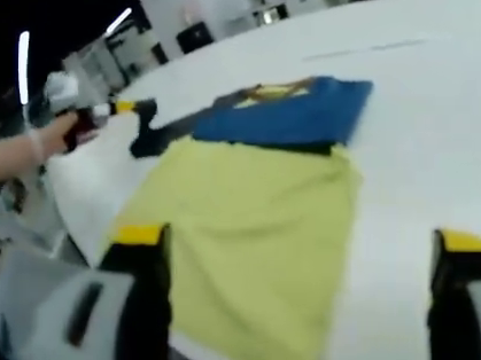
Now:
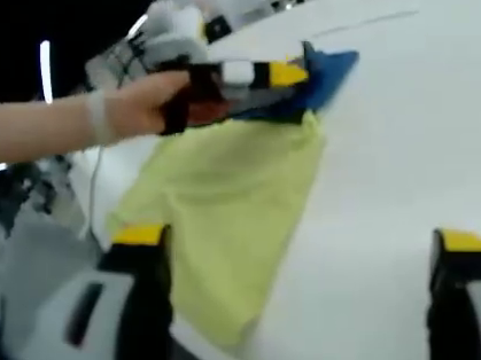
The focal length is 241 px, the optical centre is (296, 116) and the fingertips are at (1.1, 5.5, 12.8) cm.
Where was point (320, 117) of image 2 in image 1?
[350, 150]
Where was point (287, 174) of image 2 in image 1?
[325, 208]
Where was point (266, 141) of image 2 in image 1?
[292, 172]
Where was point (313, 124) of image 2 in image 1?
[344, 158]
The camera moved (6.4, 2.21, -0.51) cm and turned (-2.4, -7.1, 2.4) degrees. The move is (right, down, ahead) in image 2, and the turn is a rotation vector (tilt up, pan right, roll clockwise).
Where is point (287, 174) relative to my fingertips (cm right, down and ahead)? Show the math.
Same point in image 1: (325, 208)
Lens distortion: small
Without the rotation = (325, 208) rotated by (2.4, 7.1, -2.4) degrees = (359, 197)
Parallax in x = 359 − 287 = 72 px
Pixels from centre = 359 − 296 = 63 px
Depth = (focal length × move right − pixels from centre × move ahead) ÷ parallax = (241 × 6.4 − 63 × (-0.51)) ÷ 72 = (1542.4 − (-32.13)) ÷ 72 = 1574.53 ÷ 72 = 21.9 cm
Right of the camera ≈ -0.8 cm
Down from the camera ≈ 5.4 cm
From the fingertips = (right, down, depth) − fingertips = (-0.8, 5.4, 21.9) − (1.1, 5.5, 12.8) = (-1.9, -0.1, 9.1) cm
Would closing now pinch that exact spot? no
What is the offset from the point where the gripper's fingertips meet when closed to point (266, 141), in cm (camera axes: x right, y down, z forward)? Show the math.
Same point in image 1: (292, 172)
Lens distortion: small
Without the rotation = (292, 172) rotated by (2.4, 7.1, -2.4) degrees = (324, 161)
Parallax in x = 324 − 266 = 58 px
Pixels from centre = 324 − 296 = 28 px
Depth = (focal length × move right − pixels from centre × move ahead) ÷ parallax = (241 × 6.4 − 28 × (-0.51)) ÷ 58 = (1542.4 − (-14.28)) ÷ 58 = 1556.68 ÷ 58 = 26.8 cm
Right of the camera = (x − centre x) × depth ÷ focal length = (266 − 296) × 26.8 ÷ 241 = -3.3 cm
Down from the camera = (y − centre y) × depth ÷ focal length = (141 − 116) × 26.8 ÷ 241 = 2.8 cm
From the fingertips = (right, down, depth) − fingertips = (-3.3, 2.8, 26.8) − (1.1, 5.5, 12.8) = (-4.4, -2.7, 14.0) cm
Would closing now pinch that exact spot? no
